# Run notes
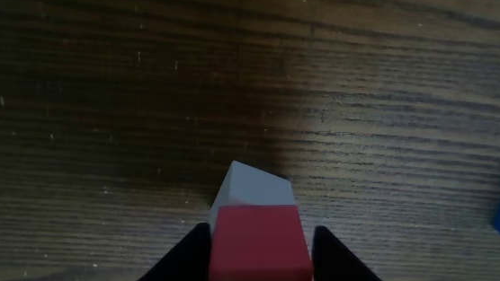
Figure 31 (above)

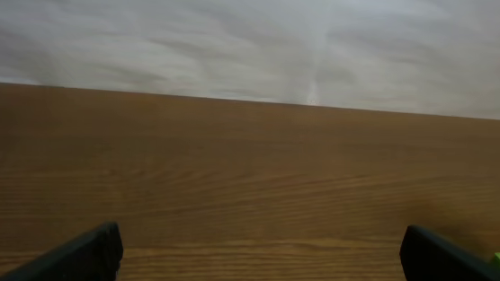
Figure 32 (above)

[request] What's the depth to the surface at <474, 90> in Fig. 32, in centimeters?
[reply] 71.9cm.
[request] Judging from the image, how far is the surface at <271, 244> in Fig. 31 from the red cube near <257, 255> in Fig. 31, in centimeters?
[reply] 0.6cm.
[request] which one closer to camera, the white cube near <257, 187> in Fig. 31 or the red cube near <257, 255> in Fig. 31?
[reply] The red cube.
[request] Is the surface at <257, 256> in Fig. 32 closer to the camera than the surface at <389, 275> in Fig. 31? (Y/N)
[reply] N.
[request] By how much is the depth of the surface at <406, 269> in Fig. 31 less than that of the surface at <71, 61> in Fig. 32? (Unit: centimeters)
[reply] 41.5cm.
